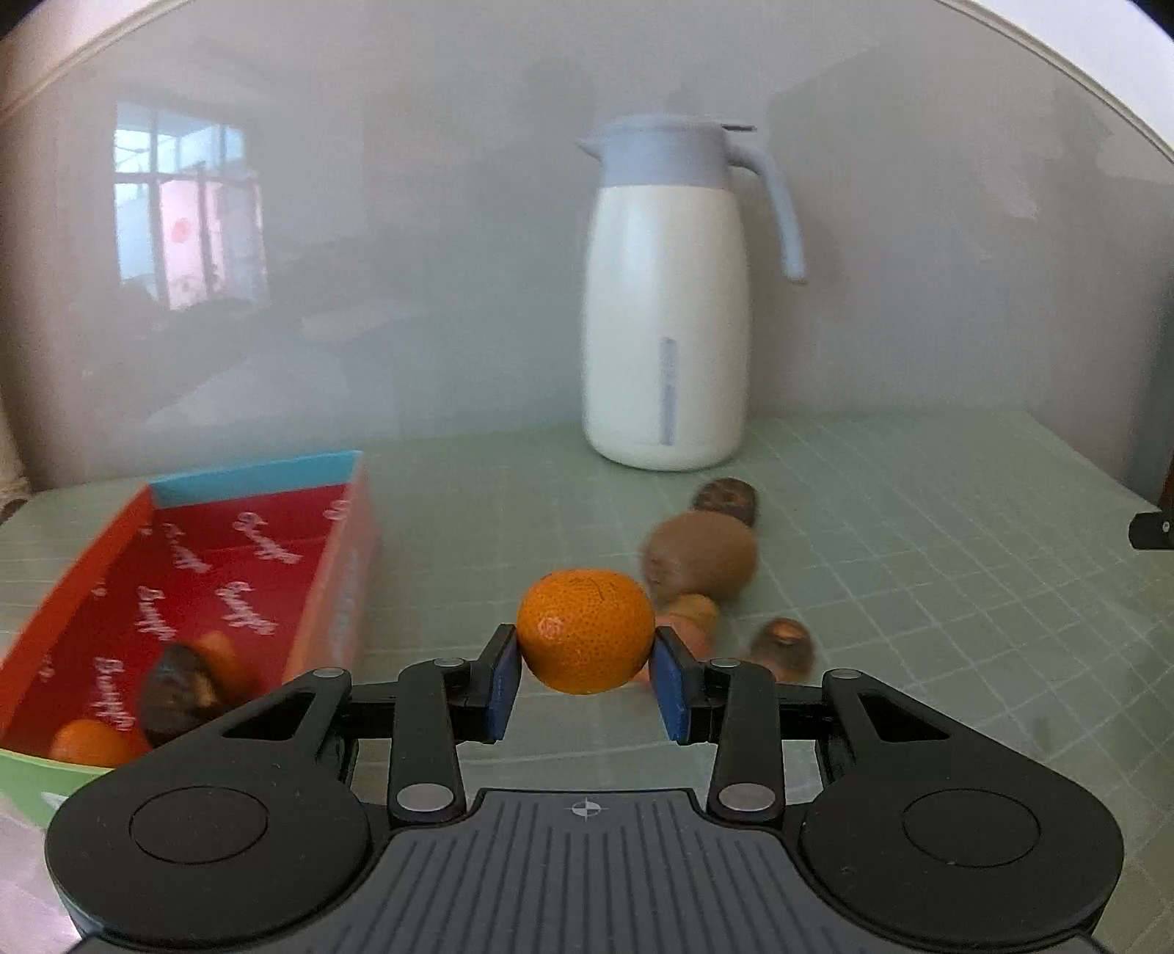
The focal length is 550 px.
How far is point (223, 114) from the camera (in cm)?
33.0
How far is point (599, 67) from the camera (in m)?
0.363
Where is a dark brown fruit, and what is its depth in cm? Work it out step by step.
Pixel: (727, 494)
Endpoints: (700, 489), (756, 507)
Apparent size = sqrt((756 - 700)^2 + (507 - 489)^2) = 59 px
True size ≈ 3.6 cm
Distance from the camera = focal length * true size / apparent size = 550 * 3.6 / 59 = 33.6 cm
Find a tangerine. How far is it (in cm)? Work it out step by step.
Pixel: (585, 624)
Endpoints: (517, 631), (653, 631)
Apparent size = 653 - 517 = 136 px
True size ≈ 3.3 cm
Distance from the camera = focal length * true size / apparent size = 550 * 3.3 / 136 = 13.3 cm
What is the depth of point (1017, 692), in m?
0.189
